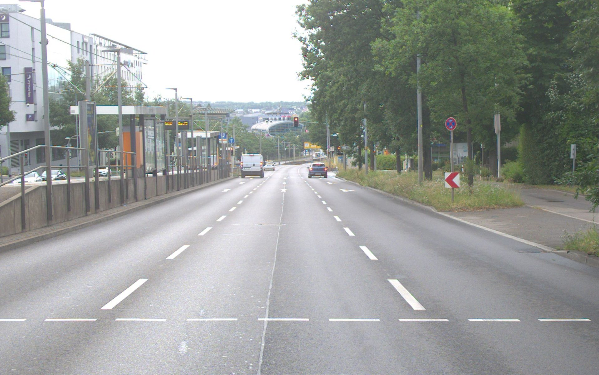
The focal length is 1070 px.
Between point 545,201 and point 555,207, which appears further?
point 545,201

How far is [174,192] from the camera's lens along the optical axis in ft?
157

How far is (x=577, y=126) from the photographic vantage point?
1856 inches

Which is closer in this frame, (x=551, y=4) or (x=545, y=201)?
(x=545, y=201)

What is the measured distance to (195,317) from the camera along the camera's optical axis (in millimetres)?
10937

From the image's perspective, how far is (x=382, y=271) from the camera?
15.6m

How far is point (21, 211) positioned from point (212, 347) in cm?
1343

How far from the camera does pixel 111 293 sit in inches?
508

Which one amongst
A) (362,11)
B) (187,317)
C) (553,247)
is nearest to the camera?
(187,317)

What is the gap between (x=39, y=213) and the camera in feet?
75.2

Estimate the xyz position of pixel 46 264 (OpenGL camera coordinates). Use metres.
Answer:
(-3.84, -1.23, -16.38)

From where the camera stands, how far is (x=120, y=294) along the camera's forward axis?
12776 millimetres

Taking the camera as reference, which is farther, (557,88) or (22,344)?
(557,88)

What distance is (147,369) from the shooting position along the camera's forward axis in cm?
810

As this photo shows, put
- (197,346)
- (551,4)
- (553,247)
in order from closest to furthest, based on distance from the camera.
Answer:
(197,346) → (553,247) → (551,4)

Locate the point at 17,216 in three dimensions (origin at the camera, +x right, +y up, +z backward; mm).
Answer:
(-5557, -646, -21215)

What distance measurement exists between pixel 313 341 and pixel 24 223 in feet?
44.5

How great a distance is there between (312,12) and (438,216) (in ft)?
59.8

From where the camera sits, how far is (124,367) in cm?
822

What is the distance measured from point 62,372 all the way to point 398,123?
5077 centimetres

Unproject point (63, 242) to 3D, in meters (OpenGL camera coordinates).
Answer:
(-4.56, -1.15, -20.84)

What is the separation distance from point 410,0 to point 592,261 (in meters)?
29.4

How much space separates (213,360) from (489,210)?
26256 mm
